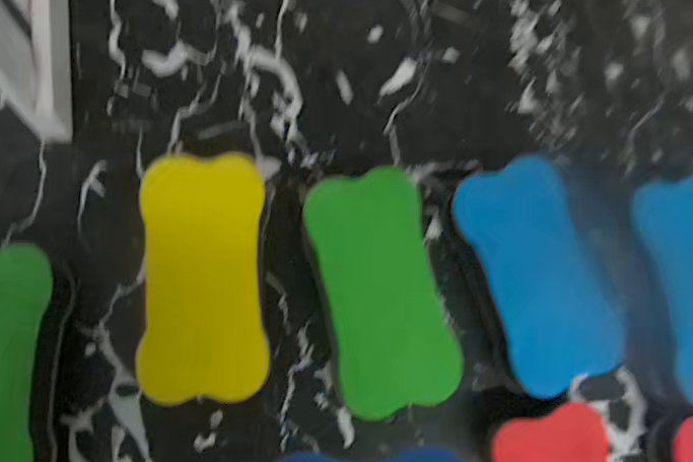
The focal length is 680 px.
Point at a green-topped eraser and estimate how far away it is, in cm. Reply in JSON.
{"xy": [397, 343], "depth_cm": 21.1}
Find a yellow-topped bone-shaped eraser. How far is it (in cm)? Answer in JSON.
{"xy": [207, 351], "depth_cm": 20.5}
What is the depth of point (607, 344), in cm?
21.9
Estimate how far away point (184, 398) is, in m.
0.202
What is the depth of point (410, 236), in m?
0.217
